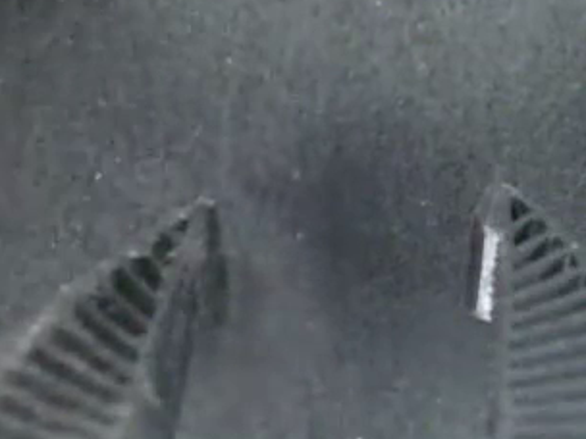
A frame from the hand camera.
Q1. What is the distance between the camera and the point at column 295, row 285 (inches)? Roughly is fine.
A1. It's 6 inches away.

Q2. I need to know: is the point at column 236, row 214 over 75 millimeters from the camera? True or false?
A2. True.

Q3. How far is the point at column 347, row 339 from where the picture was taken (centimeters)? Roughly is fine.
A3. 16 centimeters.

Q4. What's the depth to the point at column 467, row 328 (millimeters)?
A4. It's 163 millimeters away.

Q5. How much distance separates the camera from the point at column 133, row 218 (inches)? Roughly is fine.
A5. 6 inches from the camera.

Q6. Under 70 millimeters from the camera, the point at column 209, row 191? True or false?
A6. False.

